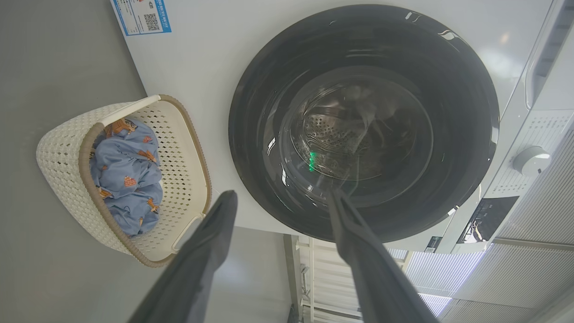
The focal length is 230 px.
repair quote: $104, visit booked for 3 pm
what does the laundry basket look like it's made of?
plastic

Does the basket at (60,146) fall at a range of less than 14 cm from the camera?
No

How far away from the viewer does the door at (252,109) sit in cm?
About 41.6 cm from the camera.

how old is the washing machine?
i can't tell its age from the photo.

Which has more distance from the camera: the surface at (110,298) or the surface at (218,28)?
The surface at (110,298) is the more distant one.

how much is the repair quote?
104 dollars

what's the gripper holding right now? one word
nothing

